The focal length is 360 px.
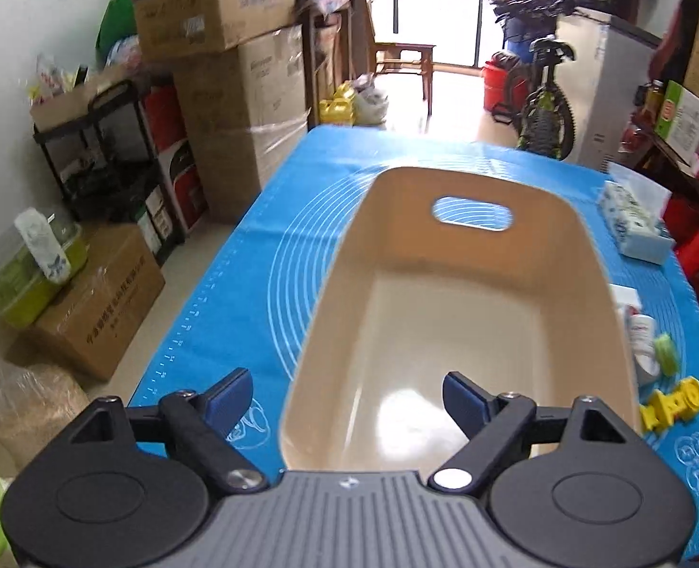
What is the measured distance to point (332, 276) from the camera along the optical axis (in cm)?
24.1

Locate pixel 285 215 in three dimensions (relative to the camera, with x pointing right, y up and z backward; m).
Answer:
(-0.091, 0.098, -0.492)

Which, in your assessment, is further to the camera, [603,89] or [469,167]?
[603,89]

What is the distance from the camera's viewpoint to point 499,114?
3.481ft

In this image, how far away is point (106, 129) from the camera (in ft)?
2.933

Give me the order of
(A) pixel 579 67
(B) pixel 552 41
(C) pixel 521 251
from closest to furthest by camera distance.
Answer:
(C) pixel 521 251, (B) pixel 552 41, (A) pixel 579 67

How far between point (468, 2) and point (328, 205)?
3116mm

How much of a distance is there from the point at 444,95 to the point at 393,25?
3.298ft

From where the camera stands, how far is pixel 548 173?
1.879 feet

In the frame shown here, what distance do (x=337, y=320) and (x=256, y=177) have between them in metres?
0.930

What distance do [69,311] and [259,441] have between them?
0.735 metres

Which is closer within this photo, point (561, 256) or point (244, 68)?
point (561, 256)

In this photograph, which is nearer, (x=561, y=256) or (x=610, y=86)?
(x=561, y=256)

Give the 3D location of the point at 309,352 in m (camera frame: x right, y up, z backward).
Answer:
(-0.023, -0.040, -0.205)

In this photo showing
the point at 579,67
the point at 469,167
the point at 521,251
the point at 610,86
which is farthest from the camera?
the point at 579,67

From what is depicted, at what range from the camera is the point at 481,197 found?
0.341 m

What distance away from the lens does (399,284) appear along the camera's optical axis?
39.1cm

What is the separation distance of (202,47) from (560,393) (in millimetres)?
985

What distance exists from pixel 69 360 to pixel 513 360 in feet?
3.291

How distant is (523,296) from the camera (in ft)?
1.215

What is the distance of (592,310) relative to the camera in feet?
0.800

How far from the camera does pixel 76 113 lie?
640 millimetres

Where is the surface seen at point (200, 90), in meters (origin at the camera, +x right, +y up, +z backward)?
(-0.438, 0.569, -0.869)
